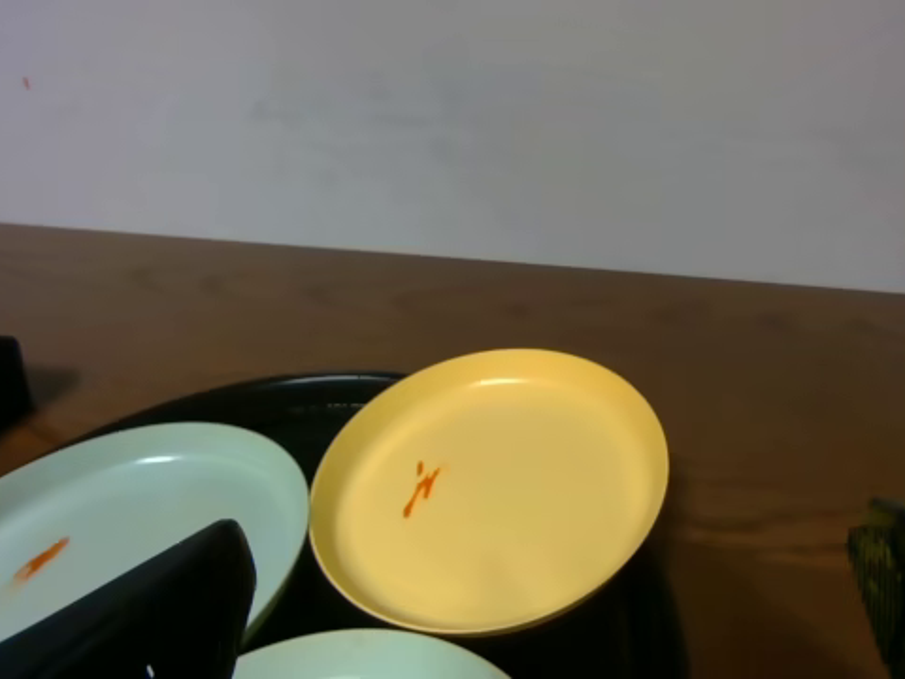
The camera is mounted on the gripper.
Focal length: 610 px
**Question:** To centre the tray at 261,400 by extending the frame, which side should I extend, left or right? Return JSON.
**Answer:** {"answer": "left"}

**Question:** To grab the tray at 261,400, should the gripper move toward the left or right side of the image? Return JSON.
**Answer:** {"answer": "left"}

